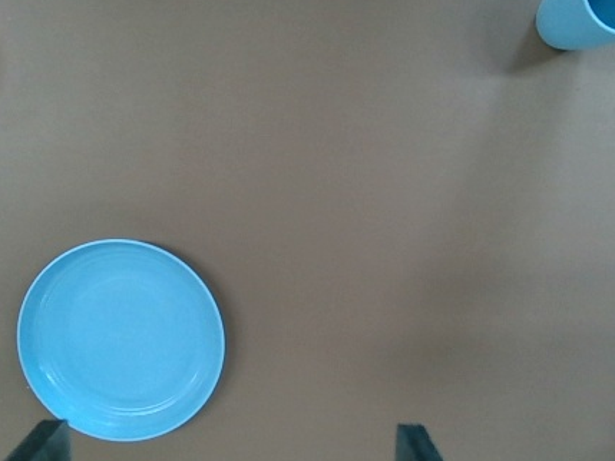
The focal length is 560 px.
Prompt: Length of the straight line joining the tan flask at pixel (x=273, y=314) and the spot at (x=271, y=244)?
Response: There isn't a tan flask in this view.

